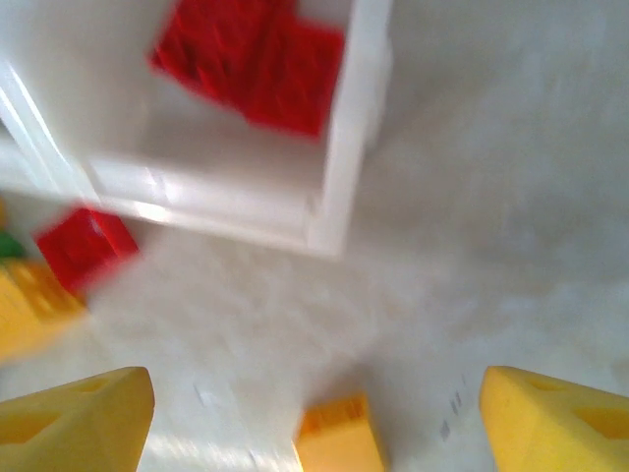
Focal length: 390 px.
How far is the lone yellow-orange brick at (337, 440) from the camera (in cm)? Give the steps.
Physical size ≈ 3.1 cm
Opposite edges: (297, 449), (374, 432)
Size in the image = √((374 − 297)² + (449 − 432)²) = 79 px
Distance = focal length × physical size ÷ size in the image = 390 × 3.1 ÷ 79 = 15.3 cm
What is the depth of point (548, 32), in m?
0.179
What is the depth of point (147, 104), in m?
0.194
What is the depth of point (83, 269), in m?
0.175
